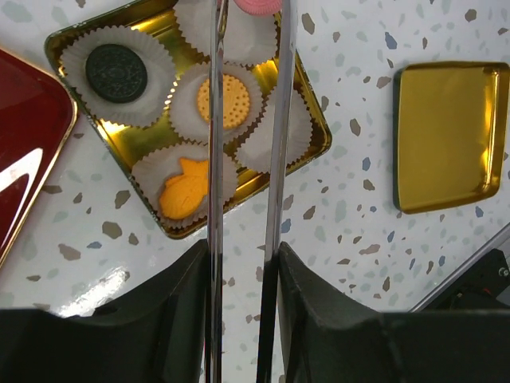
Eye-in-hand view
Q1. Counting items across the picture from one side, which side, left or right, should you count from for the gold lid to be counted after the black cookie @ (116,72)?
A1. left

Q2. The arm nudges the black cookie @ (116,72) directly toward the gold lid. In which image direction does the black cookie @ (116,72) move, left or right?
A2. right

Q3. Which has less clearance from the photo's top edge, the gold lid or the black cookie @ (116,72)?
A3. the black cookie

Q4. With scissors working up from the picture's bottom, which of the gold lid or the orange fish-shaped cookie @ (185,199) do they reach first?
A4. the orange fish-shaped cookie

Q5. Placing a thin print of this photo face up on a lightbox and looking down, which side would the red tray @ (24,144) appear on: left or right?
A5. left

